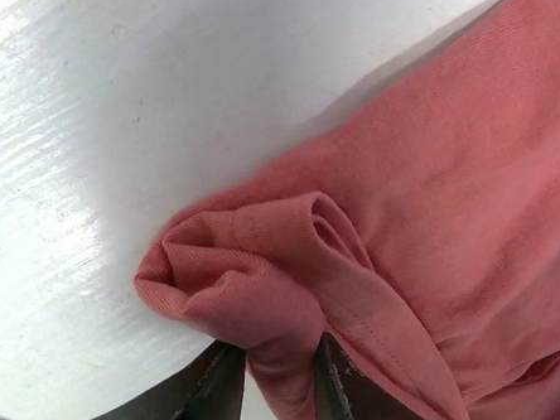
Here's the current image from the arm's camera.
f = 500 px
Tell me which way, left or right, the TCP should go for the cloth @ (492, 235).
The answer is right.
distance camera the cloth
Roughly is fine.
I'd say 15cm.
